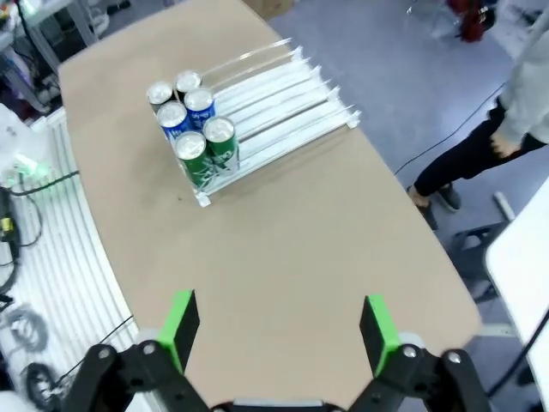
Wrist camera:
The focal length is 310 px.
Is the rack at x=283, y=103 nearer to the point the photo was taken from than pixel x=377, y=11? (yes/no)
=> Yes
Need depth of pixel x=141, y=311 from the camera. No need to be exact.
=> 53 cm.
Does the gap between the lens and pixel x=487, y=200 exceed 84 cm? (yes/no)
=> Yes
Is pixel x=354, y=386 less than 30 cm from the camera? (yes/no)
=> No
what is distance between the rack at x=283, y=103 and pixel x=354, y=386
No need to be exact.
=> I get 60 cm.
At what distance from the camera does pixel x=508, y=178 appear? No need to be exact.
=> It's 164 cm away.
